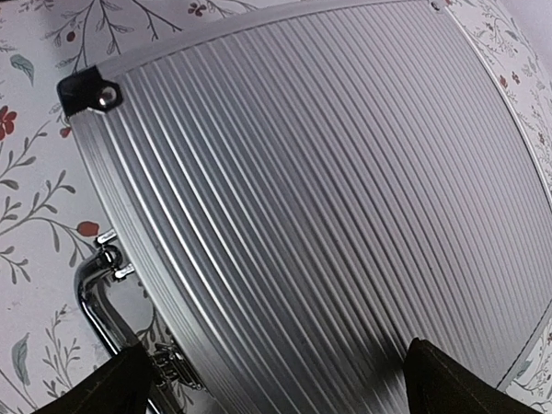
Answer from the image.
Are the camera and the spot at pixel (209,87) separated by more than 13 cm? No.
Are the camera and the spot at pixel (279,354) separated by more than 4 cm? Yes.
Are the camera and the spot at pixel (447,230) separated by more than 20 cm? No.
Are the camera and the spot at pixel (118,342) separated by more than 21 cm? No.
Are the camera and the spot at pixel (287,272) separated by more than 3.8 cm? Yes.
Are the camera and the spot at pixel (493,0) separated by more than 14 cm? Yes.
